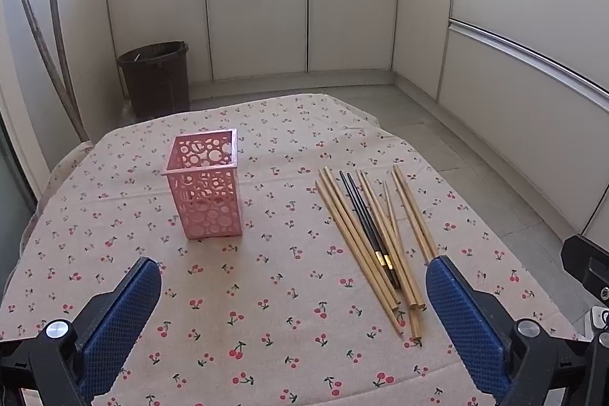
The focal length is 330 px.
- Distance, the pink holder at (206, 191) to the table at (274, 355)?
- Approximately 17.5cm
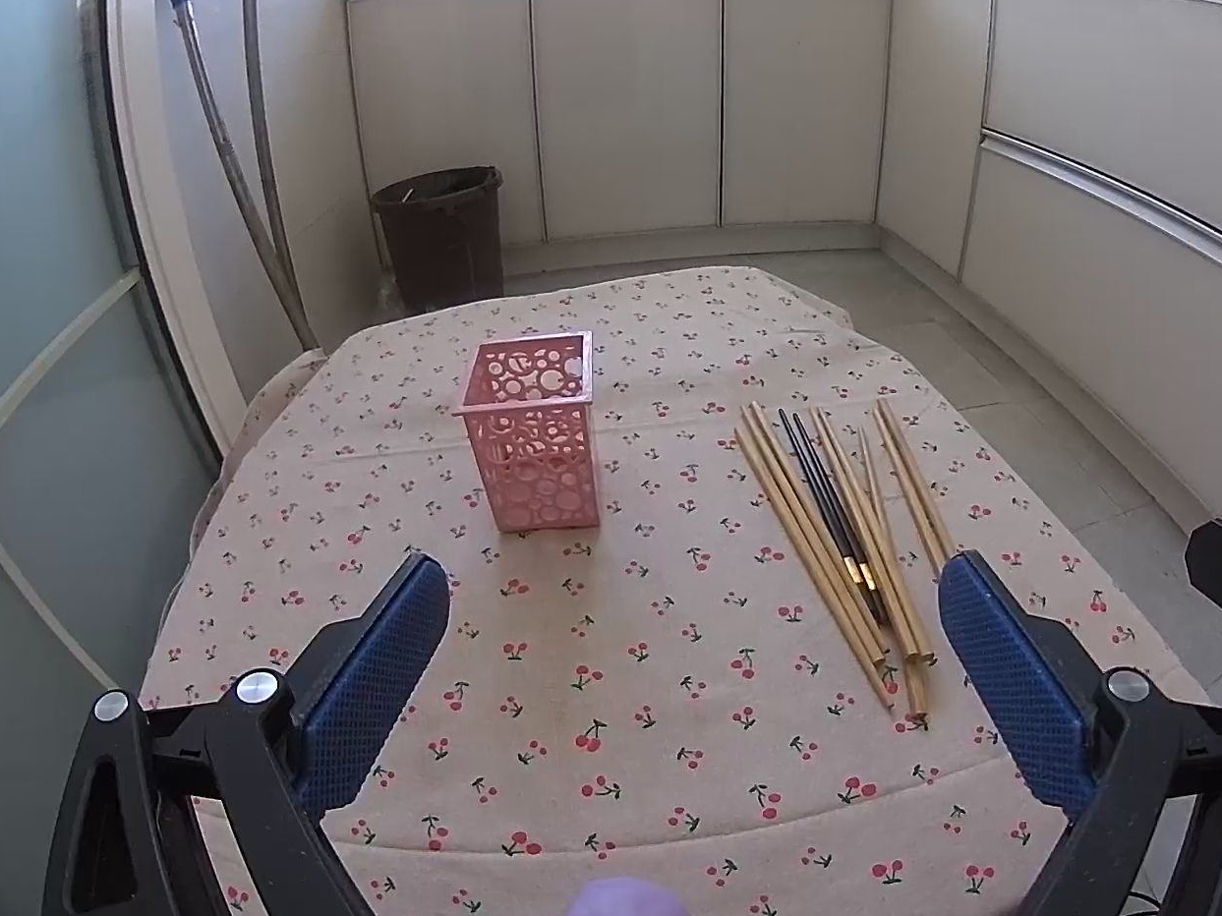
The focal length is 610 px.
- Distance, the pink holder at (533, 429) to the small table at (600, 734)?
- Approximately 16.5cm
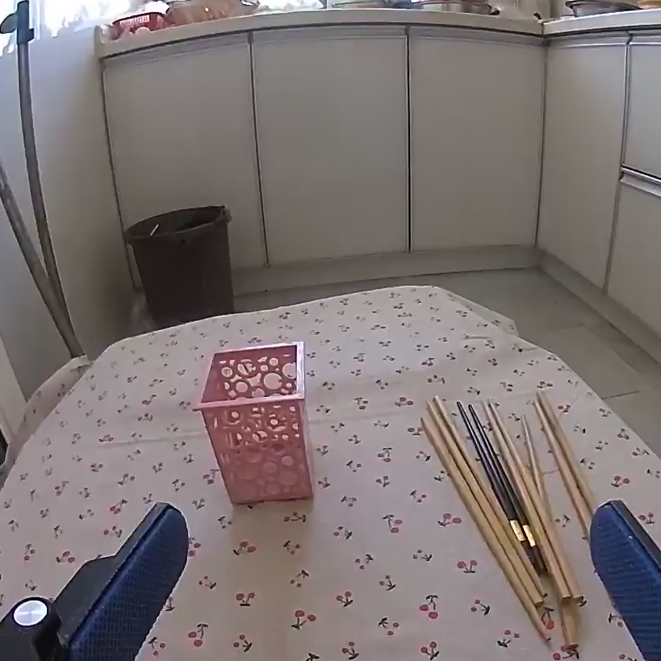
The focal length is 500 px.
- Distance, the chopsticks at (509, 514) to the pink perforated holder at (259, 429)?
- Approximately 19.2cm
